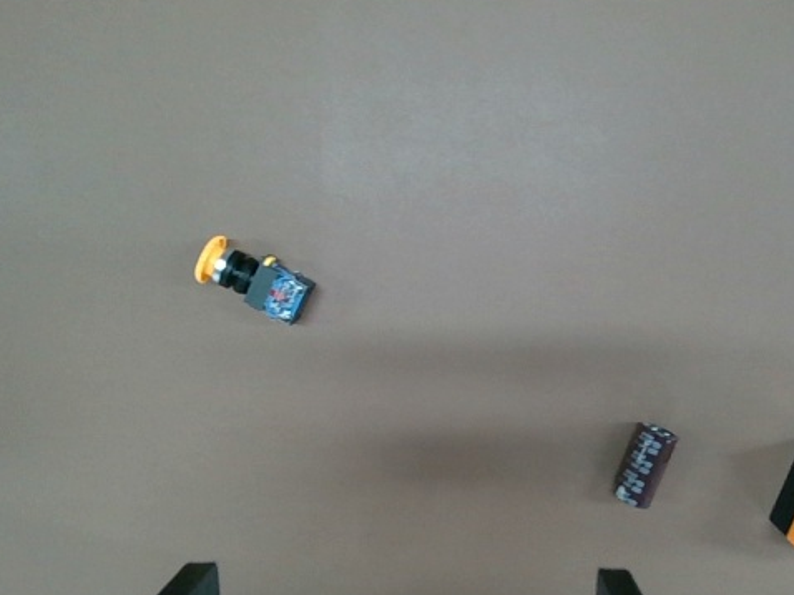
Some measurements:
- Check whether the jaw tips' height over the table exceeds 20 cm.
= Yes.
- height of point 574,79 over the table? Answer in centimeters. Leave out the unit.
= 0.0
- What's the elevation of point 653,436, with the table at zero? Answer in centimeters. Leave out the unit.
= 2.2
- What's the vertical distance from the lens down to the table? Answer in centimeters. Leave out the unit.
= 49.4
